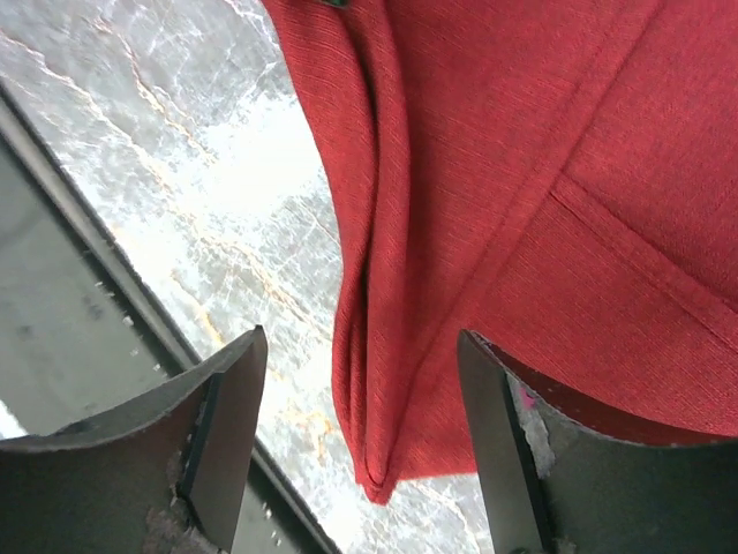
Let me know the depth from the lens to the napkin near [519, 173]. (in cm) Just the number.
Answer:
18.6
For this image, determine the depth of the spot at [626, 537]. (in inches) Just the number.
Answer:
2.3
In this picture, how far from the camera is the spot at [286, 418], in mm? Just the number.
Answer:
240
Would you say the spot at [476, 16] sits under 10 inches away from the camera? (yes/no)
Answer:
yes
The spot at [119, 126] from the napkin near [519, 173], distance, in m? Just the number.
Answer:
0.190
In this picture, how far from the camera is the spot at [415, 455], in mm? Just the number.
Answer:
211
